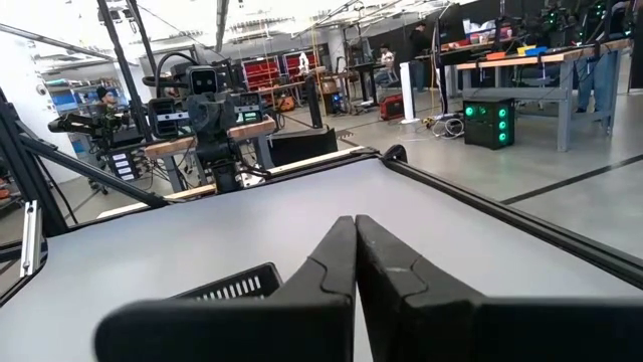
Can you tell how far the spot at (488, 106) is from the camera? I need it in meters.
Answer: That's 3.12m.
Which sits in front relative to the camera, the spot at (611, 155) or the spot at (295, 61)?
Answer: The spot at (611, 155) is nearer.
Which is farther out, the spot at (349, 87) or the spot at (200, 218)?
Answer: The spot at (349, 87), it's more distant.
